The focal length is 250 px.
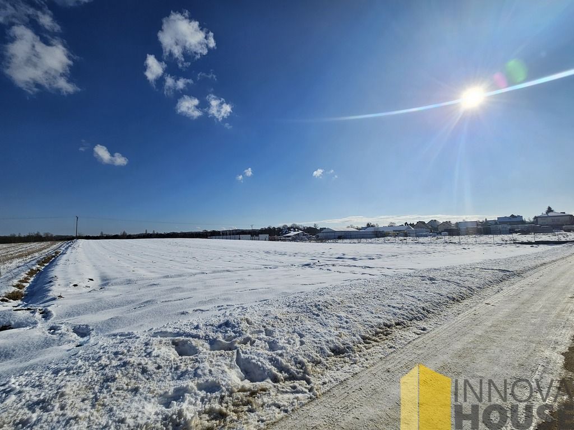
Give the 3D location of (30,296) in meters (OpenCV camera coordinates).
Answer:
(-10.00, 3.18, 9.91)

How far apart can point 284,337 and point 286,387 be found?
1.24 meters

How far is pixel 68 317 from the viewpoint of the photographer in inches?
257

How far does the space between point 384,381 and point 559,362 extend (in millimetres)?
2672

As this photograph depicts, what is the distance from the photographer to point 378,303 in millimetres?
6777

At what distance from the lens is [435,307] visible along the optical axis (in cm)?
677

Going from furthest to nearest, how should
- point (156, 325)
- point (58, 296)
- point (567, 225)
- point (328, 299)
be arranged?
point (567, 225) > point (58, 296) > point (328, 299) > point (156, 325)

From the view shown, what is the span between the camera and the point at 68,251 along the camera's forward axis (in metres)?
33.7

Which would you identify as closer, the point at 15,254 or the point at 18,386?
the point at 18,386

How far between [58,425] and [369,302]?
621 cm

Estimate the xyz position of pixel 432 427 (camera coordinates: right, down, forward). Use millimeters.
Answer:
(1565, 2289, 2736)

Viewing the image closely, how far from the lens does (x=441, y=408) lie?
299cm

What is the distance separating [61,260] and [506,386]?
2963 centimetres

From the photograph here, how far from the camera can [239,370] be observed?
149 inches

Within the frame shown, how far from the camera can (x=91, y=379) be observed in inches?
132

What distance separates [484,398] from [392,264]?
43.8 ft

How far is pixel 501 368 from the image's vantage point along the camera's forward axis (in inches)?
145

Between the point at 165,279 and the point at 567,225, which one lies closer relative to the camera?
the point at 165,279

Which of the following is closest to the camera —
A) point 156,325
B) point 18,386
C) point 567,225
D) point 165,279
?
point 18,386

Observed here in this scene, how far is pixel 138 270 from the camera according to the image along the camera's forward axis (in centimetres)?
1448

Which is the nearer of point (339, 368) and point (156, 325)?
point (339, 368)

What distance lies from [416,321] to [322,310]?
85.7 inches

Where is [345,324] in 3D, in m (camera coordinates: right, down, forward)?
(1.24, 2.31, 5.37)
